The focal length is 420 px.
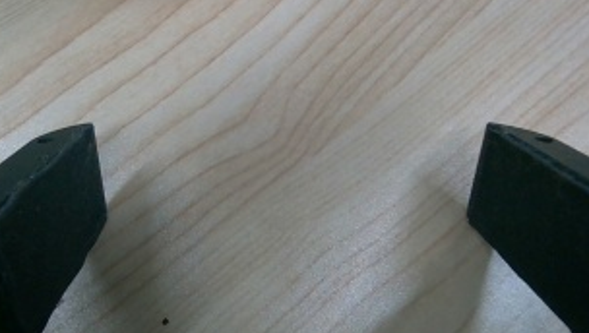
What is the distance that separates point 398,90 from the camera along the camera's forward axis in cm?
11.7

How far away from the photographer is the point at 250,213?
9.9 centimetres

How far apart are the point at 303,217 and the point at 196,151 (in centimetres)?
3.1

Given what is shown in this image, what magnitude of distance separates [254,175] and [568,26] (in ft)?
0.344

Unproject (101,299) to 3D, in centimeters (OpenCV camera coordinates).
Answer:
(-4.2, 2.9, 8.9)

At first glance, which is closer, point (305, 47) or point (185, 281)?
point (185, 281)

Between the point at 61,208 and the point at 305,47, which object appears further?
the point at 305,47

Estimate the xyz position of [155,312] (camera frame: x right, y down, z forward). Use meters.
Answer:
(-0.030, 0.032, 0.089)

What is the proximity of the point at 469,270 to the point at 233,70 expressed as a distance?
0.077 m

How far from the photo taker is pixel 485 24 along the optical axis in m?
0.128

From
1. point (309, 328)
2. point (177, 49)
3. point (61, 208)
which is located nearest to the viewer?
point (61, 208)

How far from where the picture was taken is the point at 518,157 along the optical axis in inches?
3.11

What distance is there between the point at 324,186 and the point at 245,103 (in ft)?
0.100

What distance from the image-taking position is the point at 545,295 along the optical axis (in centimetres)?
7.6

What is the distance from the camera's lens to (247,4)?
0.403 feet

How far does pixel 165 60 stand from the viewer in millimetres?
113

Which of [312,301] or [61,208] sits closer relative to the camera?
[61,208]

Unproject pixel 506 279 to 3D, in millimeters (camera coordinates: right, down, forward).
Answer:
(48, 26, 100)

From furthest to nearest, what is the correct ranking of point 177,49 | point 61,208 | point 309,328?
point 177,49
point 309,328
point 61,208

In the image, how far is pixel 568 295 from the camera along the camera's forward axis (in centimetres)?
7.1

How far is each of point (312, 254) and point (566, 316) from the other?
47 millimetres

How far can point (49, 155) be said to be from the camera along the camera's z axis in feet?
0.229
